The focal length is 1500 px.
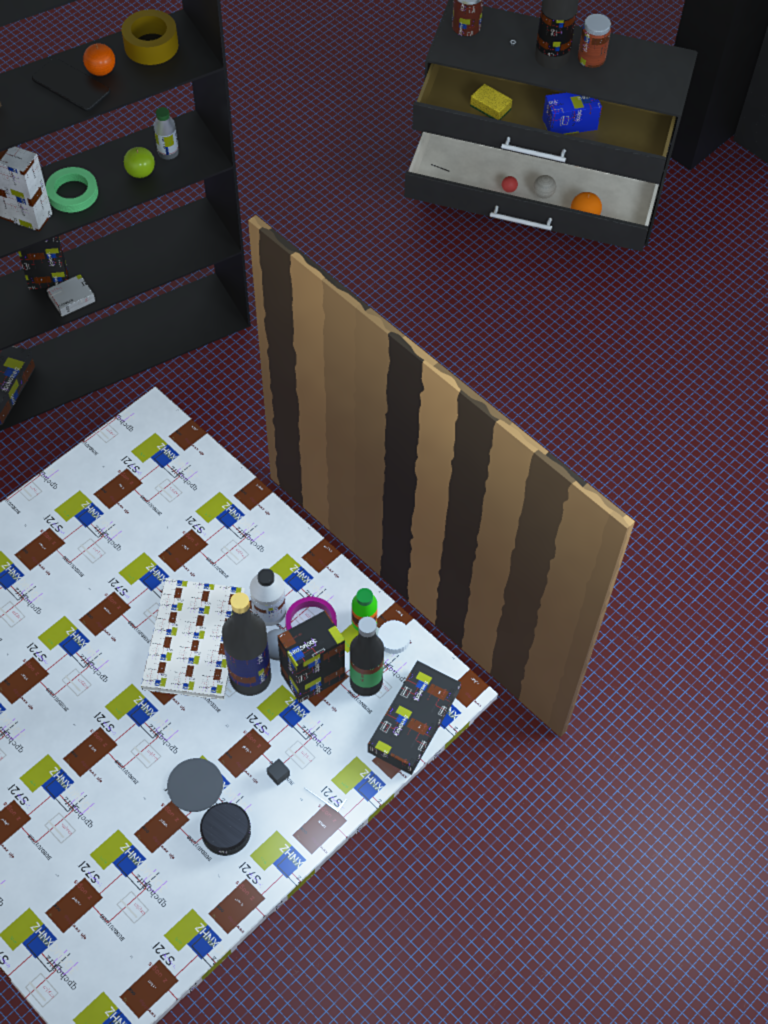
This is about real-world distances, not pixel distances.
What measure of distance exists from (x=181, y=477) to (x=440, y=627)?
0.863 meters

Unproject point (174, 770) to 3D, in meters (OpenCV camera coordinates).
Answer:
(-0.365, 0.450, 2.603)

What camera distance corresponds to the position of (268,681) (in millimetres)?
2679

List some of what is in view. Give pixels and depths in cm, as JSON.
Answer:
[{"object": "block", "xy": [278, 772], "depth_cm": 257.9}, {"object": "book", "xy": [190, 640], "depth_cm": 271.5}]

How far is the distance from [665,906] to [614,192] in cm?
184.8

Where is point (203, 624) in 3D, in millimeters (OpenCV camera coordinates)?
(-330, 205, 2732)

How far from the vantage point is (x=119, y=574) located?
2.801 metres

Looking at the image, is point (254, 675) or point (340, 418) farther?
point (340, 418)

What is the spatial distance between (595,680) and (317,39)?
2.208 m

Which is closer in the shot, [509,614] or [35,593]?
[35,593]

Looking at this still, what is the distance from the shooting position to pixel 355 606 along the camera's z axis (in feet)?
8.816

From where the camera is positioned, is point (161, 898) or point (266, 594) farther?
point (266, 594)

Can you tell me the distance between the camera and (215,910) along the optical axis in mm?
2485

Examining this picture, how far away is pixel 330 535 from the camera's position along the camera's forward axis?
11.944 ft

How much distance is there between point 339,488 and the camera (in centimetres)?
342.6

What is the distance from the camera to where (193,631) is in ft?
8.937

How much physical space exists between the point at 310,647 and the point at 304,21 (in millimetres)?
2637

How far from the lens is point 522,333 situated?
396.3 centimetres
